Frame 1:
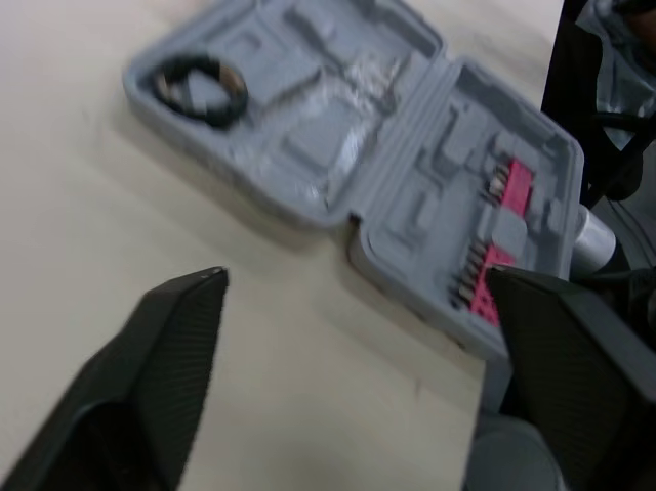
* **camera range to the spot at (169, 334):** 68 millimetres
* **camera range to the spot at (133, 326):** 68 millimetres
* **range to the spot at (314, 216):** 180 millimetres
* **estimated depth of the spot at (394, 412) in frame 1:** 173 millimetres
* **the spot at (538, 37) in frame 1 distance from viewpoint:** 393 millimetres
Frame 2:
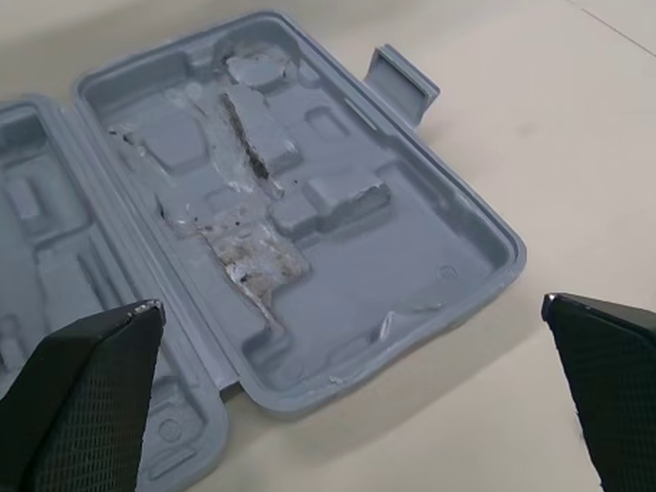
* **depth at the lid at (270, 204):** 242 millimetres
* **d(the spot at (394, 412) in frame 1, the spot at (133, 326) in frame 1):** 136 millimetres
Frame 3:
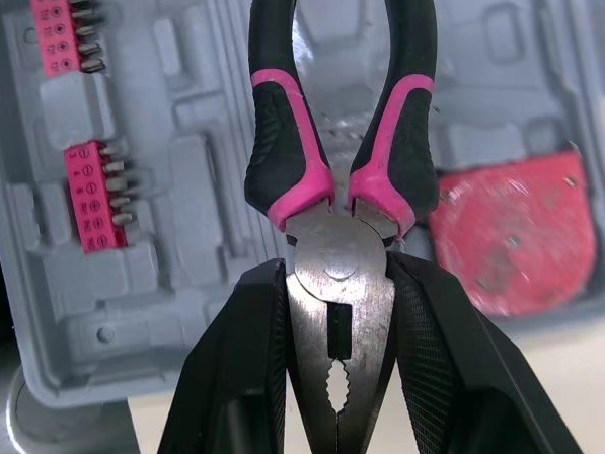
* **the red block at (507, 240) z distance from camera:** 149 millimetres
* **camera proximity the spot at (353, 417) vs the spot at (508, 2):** The spot at (353, 417)
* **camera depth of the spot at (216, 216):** 164 millimetres
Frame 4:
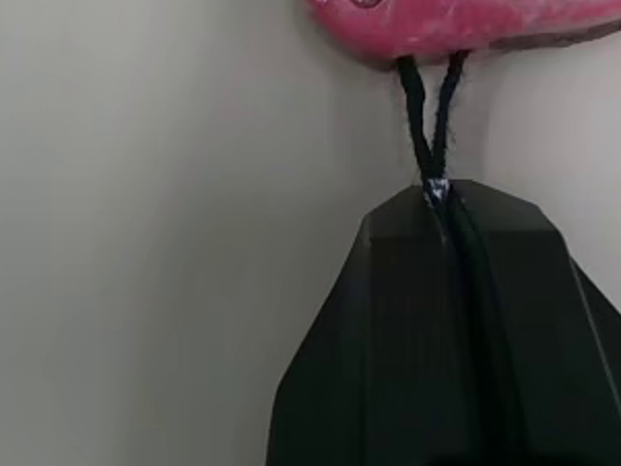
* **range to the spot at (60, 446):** 102 millimetres
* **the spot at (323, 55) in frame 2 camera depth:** 287 millimetres
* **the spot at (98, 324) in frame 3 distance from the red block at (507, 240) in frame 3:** 173 millimetres
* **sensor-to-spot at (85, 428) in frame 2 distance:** 67 millimetres
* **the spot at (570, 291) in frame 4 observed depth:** 70 millimetres
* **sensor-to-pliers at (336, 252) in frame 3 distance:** 86 millimetres
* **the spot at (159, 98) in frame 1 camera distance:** 182 millimetres
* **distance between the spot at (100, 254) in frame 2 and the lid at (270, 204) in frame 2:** 72 millimetres
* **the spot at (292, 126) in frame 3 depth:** 96 millimetres
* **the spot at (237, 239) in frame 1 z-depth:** 181 millimetres
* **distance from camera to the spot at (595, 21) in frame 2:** 351 millimetres
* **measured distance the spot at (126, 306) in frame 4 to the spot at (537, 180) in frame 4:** 53 millimetres
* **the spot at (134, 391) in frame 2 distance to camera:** 85 millimetres
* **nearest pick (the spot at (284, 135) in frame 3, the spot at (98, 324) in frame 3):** The spot at (284, 135) in frame 3
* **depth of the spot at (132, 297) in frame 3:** 171 millimetres
